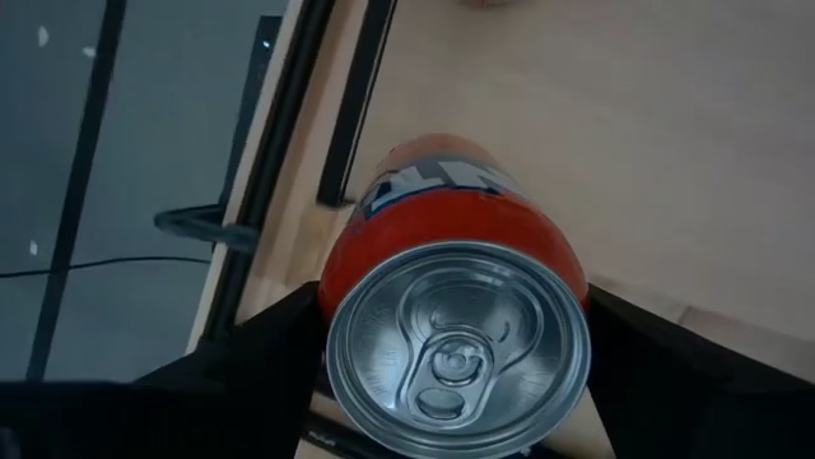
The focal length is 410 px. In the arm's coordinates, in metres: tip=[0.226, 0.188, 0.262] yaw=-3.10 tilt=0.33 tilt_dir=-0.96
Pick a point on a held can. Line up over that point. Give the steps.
Held can: at (456, 334)
Spot straight below the gripper: (448, 305)
Error right in the picture ~ 0.004 m
Error up in the picture ~ -0.002 m
Picture right, in the arm's axes = (cos(yaw), sin(yaw)) = (cos(-3.10), sin(-3.10)) = (-0.999, -0.042)
Picture up, in the arm's axes = (-sin(yaw), cos(yaw)) = (0.042, -0.999)
Move = error right * picture right + error up * picture up = 0.004 * (-0.999, -0.042) + (-0.002) * (0.042, -0.999) = (-0.004, 0.002) m
New position = tip + move = (0.226, 0.188) + (-0.004, 0.002) = (0.222, 0.190) m
Length of the move = sqrt((-0.004)**2 + 0.002**2) = 0.004 m
Already lined up (within 0.02 m)? 0.004 < 0.02, so yes
